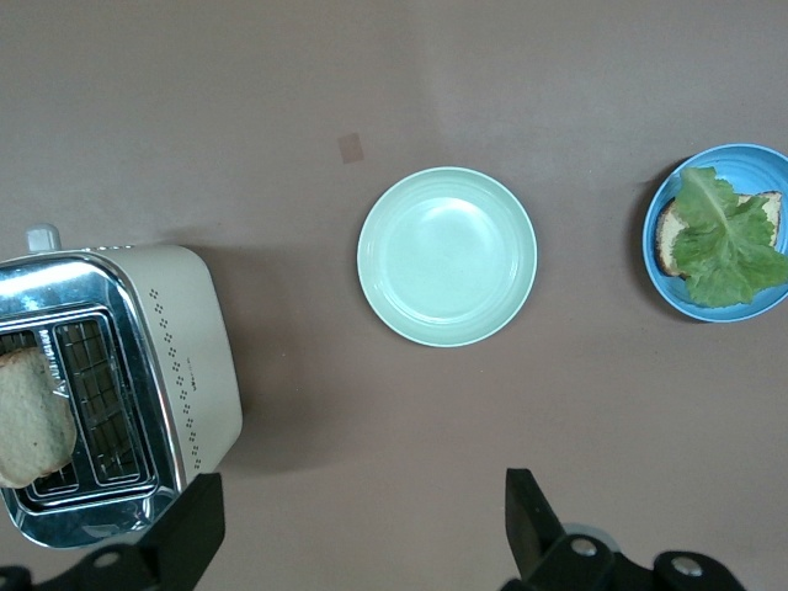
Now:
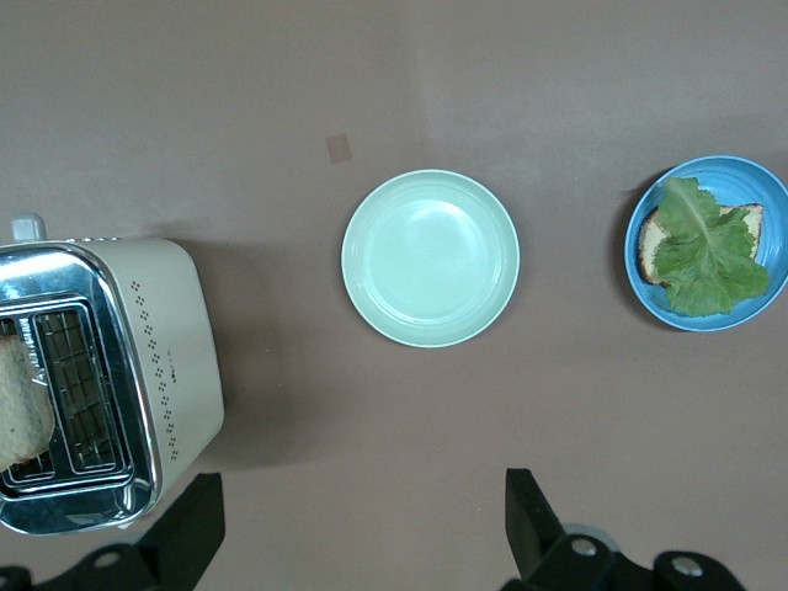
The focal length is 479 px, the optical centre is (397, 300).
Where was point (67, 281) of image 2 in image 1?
[86, 291]
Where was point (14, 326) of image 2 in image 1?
[33, 338]
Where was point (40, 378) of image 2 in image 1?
[61, 390]
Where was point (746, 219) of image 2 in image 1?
[765, 207]
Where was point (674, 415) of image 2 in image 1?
[696, 408]
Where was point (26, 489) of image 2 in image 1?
[50, 502]
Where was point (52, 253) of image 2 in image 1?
[69, 262]
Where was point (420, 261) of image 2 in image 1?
[436, 260]
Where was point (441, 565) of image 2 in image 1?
[465, 566]
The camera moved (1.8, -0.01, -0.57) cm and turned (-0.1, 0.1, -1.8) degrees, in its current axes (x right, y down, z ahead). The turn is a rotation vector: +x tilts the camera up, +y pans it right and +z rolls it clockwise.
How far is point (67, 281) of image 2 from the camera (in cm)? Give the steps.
Same point in image 1: (86, 291)
Lens distortion: small
Without the rotation = (86, 291) rotated by (0.1, -0.1, 1.8) degrees = (85, 280)
Disparity in x = 85 - 67 = 18 px
Pixels from centre = 85 - 397 = -312 px
Depth = (focal length · move right - pixels from centre · move ahead) / disparity = (479 · 1.8 - (-312) · (-0.57)) / 18 = (862.2 - 177.84) / 18 = 684.36 / 18 = 38.0 cm
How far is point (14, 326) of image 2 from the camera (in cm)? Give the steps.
Same point in image 1: (33, 338)
Lens distortion: small
Without the rotation = (33, 338) rotated by (0.1, -0.1, 1.8) degrees = (31, 326)
Disparity in x = 31 - 14 = 17 px
Pixels from centre = 31 - 397 = -366 px
Depth = (focal length · move right - pixels from centre · move ahead) / disparity = (479 · 1.8 - (-366) · (-0.57)) / 17 = (862.2 - 208.62) / 17 = 653.58 / 17 = 38.4 cm
